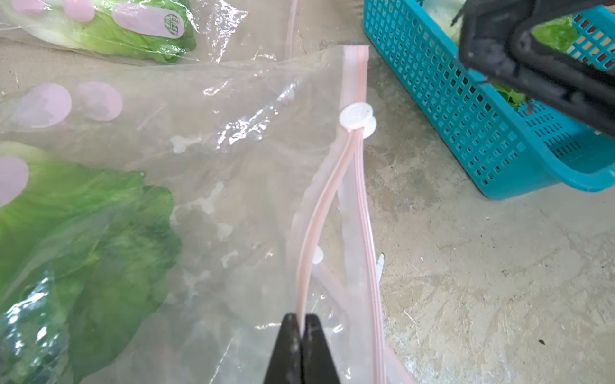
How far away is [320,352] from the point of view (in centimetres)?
8.2

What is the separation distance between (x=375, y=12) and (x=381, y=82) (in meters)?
0.083

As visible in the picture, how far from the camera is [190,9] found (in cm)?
30.8

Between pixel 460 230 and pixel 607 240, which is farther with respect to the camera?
pixel 607 240

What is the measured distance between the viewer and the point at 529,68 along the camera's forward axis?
0.087 meters

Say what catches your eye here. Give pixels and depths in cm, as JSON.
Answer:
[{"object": "mottled bench", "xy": [489, 290], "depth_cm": 30.5}, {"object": "teal slotted basket", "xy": [416, 35], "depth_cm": 32.5}]

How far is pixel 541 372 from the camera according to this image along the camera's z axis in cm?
28.3

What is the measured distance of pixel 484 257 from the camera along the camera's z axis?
12.53 inches

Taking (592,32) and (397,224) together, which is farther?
(592,32)

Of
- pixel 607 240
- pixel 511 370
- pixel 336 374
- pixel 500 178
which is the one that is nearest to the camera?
pixel 336 374

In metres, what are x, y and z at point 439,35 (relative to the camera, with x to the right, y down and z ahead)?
(0.126, -0.140, 0.291)

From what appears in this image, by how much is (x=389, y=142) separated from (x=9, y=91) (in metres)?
0.398

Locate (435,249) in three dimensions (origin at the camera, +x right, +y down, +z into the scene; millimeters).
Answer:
(121, 49, 313)

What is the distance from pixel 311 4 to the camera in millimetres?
451

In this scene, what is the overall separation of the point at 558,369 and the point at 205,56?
42.5 centimetres

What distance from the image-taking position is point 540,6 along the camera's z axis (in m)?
0.082

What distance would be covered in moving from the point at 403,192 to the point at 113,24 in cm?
33.2

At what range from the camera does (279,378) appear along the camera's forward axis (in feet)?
0.245
